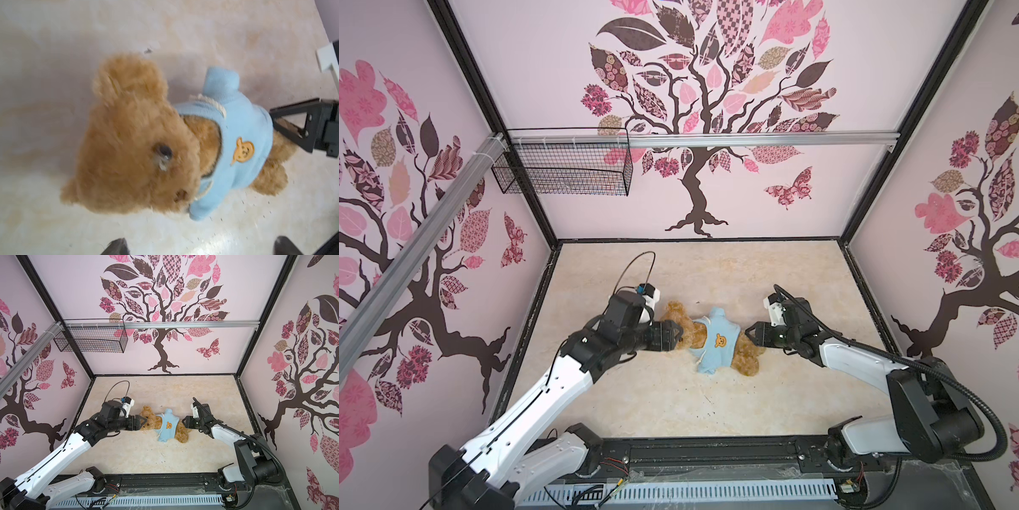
Estimate the camera's range to the teddy bear @ (131,138). A rough figure will do.
15 centimetres
Estimate the camera's range to the light-blue shirt @ (241,126). A rough figure will do.
24 centimetres
You're trying to reach the teddy bear @ (131,138). Move left or right?
Left
What up/down adjustment of the end effector, in its own frame, centers it on the teddy bear @ (131,138)? A rough figure will do.
Up 2 centimetres
hand lined up w/ the light-blue shirt @ (241,126) to within 3 centimetres? (yes/no)
No
